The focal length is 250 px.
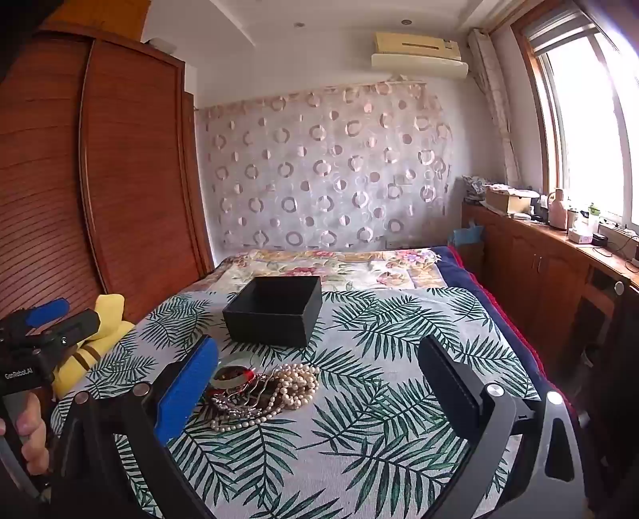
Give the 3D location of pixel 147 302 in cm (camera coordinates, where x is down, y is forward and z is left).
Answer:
(15.9, 97.2, 82.2)

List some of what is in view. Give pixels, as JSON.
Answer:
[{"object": "wooden cabinet", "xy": [559, 272]}]

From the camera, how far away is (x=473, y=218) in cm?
174.5

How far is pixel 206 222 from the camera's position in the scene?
2.331 metres

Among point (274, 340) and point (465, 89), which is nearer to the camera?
point (274, 340)

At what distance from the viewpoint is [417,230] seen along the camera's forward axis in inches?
82.29

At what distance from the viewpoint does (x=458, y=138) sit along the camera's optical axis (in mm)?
1734

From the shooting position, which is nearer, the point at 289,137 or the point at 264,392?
the point at 264,392

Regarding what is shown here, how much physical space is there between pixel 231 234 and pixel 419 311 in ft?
7.420

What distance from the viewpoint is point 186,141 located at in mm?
1203

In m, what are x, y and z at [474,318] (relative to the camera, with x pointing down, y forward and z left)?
(0.081, 0.341, -0.257)

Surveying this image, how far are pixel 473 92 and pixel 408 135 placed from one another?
901 millimetres

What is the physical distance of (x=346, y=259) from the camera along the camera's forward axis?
147.6cm

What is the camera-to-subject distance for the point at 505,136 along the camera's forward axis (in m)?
1.347

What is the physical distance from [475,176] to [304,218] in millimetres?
1688

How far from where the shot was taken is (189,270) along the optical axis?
132.7 centimetres

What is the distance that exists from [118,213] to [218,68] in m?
2.065

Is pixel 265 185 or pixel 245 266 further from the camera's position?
pixel 265 185
